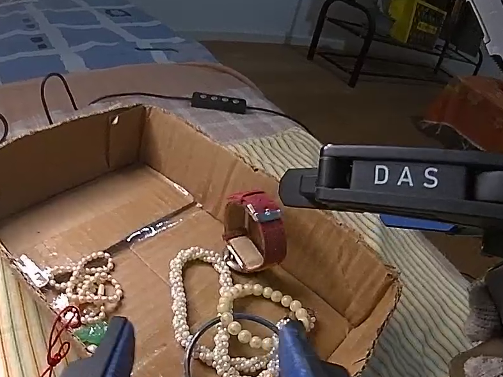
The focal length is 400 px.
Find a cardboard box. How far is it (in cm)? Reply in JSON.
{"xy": [61, 193], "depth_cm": 31.8}
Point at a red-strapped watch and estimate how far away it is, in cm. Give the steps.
Pixel: (253, 222)
Edges: (247, 191), (260, 270)
Span in the image = sqrt((260 - 247)^2 + (270 - 191)^2) = 80 px
Physical span ≈ 5.8 cm
Distance = focal length * physical span / span in the image = 400 * 5.8 / 80 = 29.0 cm
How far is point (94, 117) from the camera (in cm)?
30.8
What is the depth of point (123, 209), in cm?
31.5
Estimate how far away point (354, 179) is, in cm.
11.8
